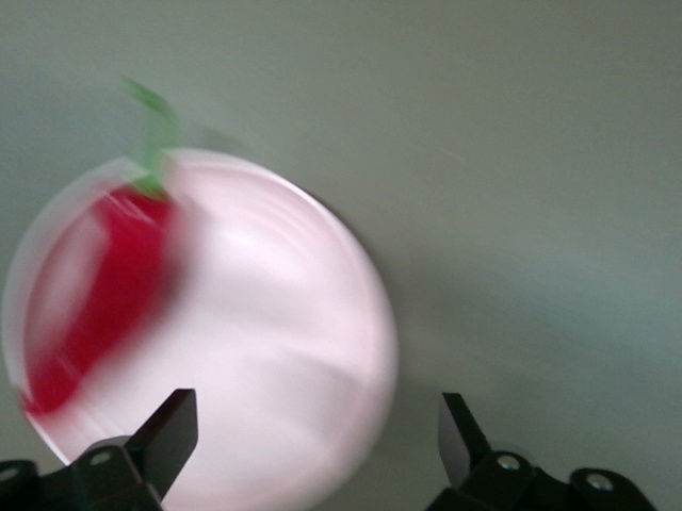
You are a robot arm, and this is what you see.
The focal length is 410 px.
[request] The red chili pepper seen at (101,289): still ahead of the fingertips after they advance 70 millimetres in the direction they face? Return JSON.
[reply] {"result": false}
